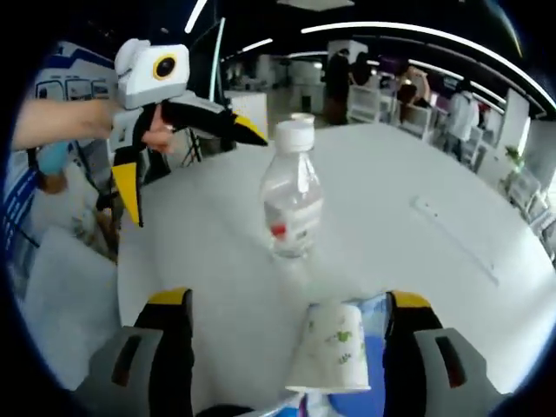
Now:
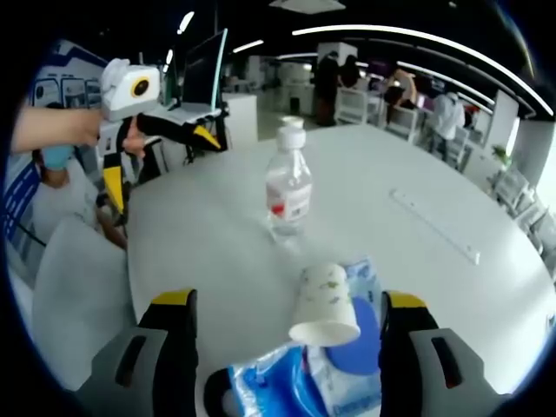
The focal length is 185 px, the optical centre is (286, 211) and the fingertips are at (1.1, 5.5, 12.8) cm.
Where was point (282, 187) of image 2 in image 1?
[283, 205]
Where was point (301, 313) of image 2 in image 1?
[300, 370]
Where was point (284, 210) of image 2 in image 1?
[286, 233]
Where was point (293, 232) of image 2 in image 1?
[299, 254]
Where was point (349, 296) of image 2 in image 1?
[362, 345]
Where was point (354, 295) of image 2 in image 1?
[369, 333]
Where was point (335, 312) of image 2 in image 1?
[344, 375]
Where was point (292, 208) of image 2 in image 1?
[296, 231]
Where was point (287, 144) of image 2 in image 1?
[292, 146]
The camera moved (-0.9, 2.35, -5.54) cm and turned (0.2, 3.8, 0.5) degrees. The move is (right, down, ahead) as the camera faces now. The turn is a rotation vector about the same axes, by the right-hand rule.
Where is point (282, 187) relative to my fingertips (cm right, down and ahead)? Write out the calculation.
Same point in image 1: (283, 205)
Lens distortion: small
Corrected for the turn = (283, 205) rotated by (-0.2, -3.8, -0.5) degrees = (271, 206)
Disparity in y = 206 - 187 = 19 px
Pixels from centre = 206 - 211 = -5 px
Depth = (focal length · move down - pixels from centre · move ahead) / disparity = (185 · 2.35 - (-5) · (-5.54)) / 19 = (434.75 - 27.7) / 19 = 407.05 / 19 = 21.4 cm
Right of the camera = (x - centre x) · depth / focal length = (282 - 286) · 21.4 / 185 = -0.5 cm
Down from the camera = (y - centre y) · depth / focal length = (187 - 211) · 21.4 / 185 = -2.8 cm
Offset = (right, down, depth) - fingertips = (-0.5, -2.8, 21.4) - (1.1, 5.5, 12.8) = (-1.6, -8.3, 8.6) cm
Would closing now pinch that exact spot? no
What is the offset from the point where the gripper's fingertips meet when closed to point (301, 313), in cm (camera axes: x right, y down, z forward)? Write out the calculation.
Same point in image 1: (300, 370)
Lens distortion: too large to triangulate
Depth ≈ 15.5 cm
Right of the camera ≈ 1.4 cm
Down from the camera ≈ 9.6 cm
Offset = (right, down, depth) - fingertips = (1.4, 9.6, 15.5) - (1.1, 5.5, 12.8) = (0.3, 4.1, 2.7) cm
Would closing now pinch that exact spot? no
